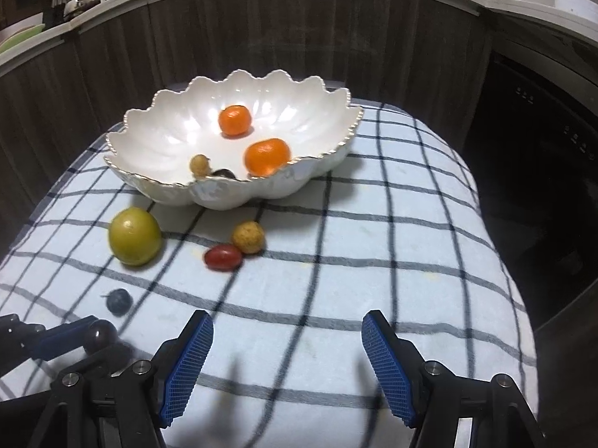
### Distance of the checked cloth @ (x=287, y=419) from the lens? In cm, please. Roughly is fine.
13 centimeters

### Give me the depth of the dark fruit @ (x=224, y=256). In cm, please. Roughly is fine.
20 centimeters

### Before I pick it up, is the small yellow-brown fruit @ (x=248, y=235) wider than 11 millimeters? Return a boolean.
true

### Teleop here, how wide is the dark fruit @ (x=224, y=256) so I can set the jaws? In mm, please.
20 millimeters

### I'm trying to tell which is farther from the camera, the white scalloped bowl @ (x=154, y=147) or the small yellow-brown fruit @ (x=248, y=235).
the white scalloped bowl

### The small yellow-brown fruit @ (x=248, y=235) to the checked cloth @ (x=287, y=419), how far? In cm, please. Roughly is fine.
13 centimeters

